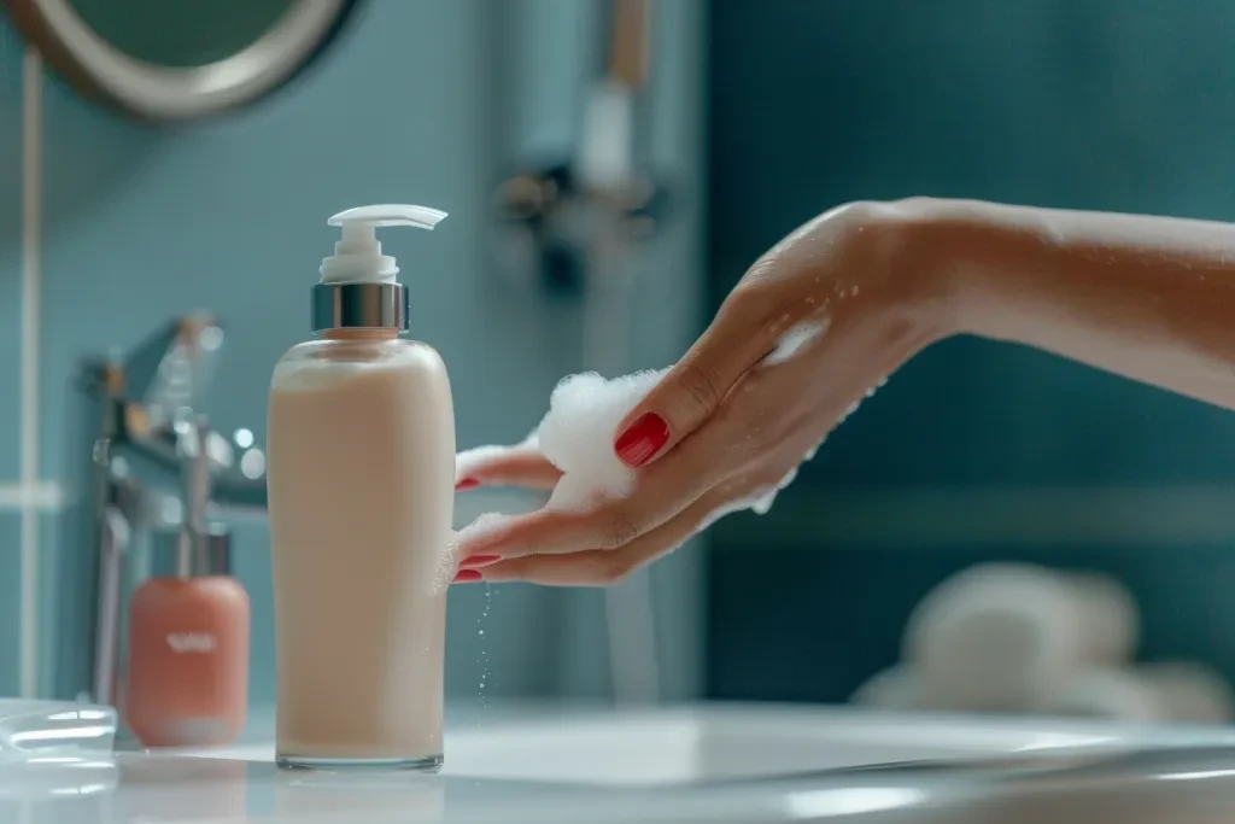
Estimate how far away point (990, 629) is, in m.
1.783
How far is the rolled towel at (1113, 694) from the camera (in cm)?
173.8
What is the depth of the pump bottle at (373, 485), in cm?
107.7
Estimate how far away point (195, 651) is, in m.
1.224
